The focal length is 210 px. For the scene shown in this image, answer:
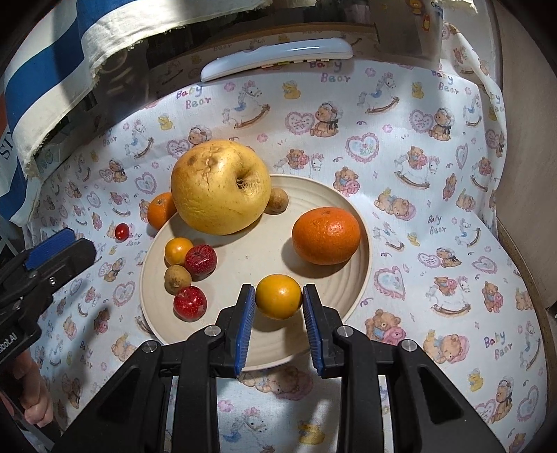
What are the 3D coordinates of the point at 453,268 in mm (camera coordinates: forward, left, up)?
(156, -171, -33)

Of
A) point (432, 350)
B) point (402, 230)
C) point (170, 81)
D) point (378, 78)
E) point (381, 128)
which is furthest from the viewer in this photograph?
point (170, 81)

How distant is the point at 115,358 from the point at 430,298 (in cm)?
27.9

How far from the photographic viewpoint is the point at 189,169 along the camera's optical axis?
15.0cm

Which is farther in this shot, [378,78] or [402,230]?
[402,230]

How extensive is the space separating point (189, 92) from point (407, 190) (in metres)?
0.244

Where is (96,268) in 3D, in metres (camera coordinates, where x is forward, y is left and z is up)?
(0.217, 0.256, -0.046)

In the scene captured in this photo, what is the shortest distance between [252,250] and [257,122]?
0.399ft

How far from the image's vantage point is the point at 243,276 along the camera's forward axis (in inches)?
6.65

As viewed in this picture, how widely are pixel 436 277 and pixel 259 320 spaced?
158 mm

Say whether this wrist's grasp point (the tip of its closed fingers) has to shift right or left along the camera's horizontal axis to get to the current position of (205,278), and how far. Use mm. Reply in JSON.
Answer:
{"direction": "left", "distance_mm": 64}

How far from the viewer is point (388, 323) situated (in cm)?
12.3

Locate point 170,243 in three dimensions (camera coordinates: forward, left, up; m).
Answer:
(0.175, 0.097, -0.007)

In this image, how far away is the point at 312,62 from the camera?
0.462 feet

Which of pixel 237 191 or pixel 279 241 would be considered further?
pixel 279 241

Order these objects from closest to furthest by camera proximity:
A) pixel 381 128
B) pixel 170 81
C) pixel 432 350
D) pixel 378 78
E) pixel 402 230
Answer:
1. pixel 432 350
2. pixel 378 78
3. pixel 381 128
4. pixel 402 230
5. pixel 170 81

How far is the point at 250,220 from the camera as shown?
0.181 metres

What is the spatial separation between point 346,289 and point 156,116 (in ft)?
0.792

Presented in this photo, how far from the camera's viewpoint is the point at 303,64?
5.64 inches

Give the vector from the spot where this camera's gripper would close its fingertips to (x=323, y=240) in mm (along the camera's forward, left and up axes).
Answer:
(10, -29, 33)

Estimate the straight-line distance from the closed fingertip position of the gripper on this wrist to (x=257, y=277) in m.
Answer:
0.041

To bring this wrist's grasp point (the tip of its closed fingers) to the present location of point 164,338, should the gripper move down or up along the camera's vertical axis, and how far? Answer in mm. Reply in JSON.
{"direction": "down", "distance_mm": 32}

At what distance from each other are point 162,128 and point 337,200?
195 mm

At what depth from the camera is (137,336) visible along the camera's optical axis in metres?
0.144

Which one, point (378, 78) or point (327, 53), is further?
point (378, 78)

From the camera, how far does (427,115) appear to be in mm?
155

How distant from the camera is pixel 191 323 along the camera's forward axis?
14.3 centimetres
